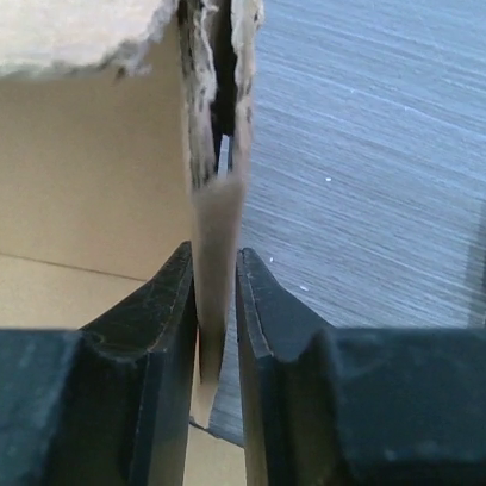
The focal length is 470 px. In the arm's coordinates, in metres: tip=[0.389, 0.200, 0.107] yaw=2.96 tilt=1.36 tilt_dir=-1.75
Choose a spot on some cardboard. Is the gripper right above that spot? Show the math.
Cardboard: at (49, 206)
Spot straight below the gripper: (217, 320)
Gap right in the picture ≈ -0.069 m
Gap up in the picture ≈ 0.032 m
Picture right, in the arm's axes = (cos(yaw), sin(yaw)) = (cos(2.96), sin(2.96)) = (-0.984, 0.181)
Picture up, in the arm's axes = (-sin(yaw), cos(yaw)) = (-0.181, -0.984)
Move = gap right × picture right + gap up × picture up = -0.069 × (-0.984, 0.181) + 0.032 × (-0.181, -0.984) = (0.062, -0.044) m
Target = tip + move = (0.389, 0.200) + (0.062, -0.044) = (0.451, 0.156) m
Distance to move = √(0.062² + (-0.044)²) = 0.076 m
Lined up (within 0.02 m)? 0.076 ≥ 0.02, so no
